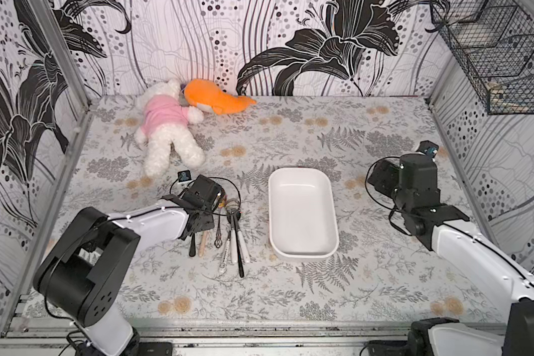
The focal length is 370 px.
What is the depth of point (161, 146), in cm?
105.2
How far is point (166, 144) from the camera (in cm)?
105.7
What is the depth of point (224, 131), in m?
1.154
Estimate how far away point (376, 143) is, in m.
1.127
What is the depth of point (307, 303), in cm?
82.9
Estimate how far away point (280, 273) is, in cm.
87.8
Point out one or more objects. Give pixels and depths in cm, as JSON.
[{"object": "white rectangular storage box", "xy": [302, 222], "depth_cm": 94.4}, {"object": "black spoon", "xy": [237, 252], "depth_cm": 90.0}, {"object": "white plush bear pink shirt", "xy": [165, 123], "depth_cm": 104.9}, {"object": "orange plush toy", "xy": [203, 93], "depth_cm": 116.9}]
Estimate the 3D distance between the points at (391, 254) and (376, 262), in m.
0.047
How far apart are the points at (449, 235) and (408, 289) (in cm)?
33.9
